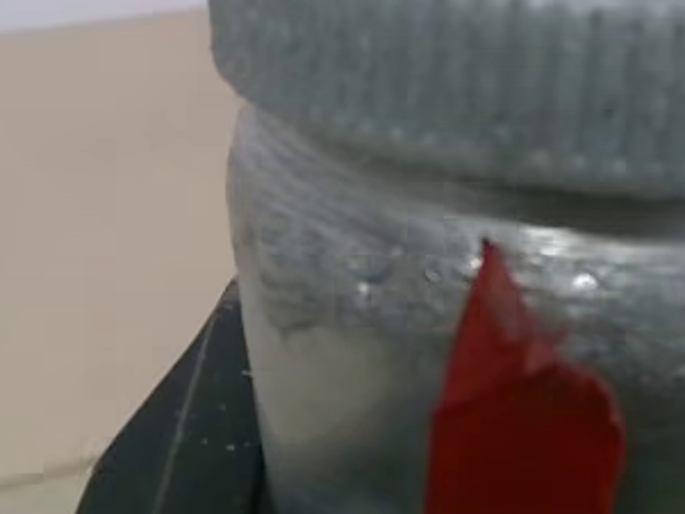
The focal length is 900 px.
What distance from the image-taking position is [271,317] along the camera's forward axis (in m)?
0.06

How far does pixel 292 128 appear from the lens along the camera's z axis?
5.6 centimetres

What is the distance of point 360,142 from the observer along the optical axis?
5.3 cm

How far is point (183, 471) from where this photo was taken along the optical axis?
64 mm

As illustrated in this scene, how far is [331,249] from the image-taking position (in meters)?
0.06

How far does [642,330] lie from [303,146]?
0.077ft

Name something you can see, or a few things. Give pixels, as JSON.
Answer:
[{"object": "ribbed grey lid", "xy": [613, 14]}]

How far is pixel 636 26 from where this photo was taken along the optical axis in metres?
0.05

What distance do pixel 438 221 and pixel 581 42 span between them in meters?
0.01

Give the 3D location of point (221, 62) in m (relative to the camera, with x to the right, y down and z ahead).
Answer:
(-0.008, -0.013, 0.059)

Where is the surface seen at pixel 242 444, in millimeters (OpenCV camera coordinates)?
(-7, 13, 66)

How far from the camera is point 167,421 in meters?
0.07

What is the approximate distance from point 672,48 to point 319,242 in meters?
0.02

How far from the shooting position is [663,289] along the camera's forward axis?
5.2 cm
